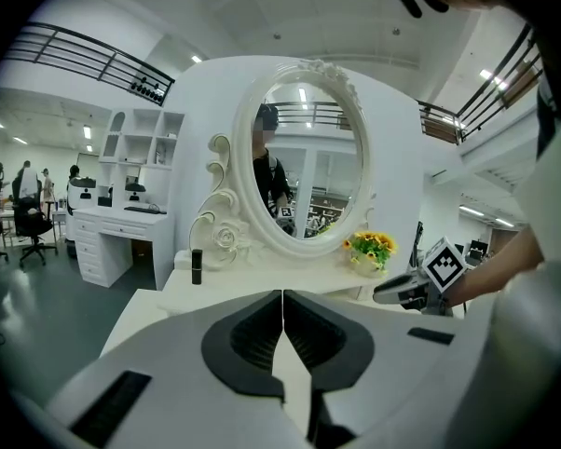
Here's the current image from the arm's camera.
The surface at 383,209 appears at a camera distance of 71.1 cm.
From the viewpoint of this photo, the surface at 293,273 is 40.7 cm away.
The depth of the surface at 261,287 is 30.8 cm.
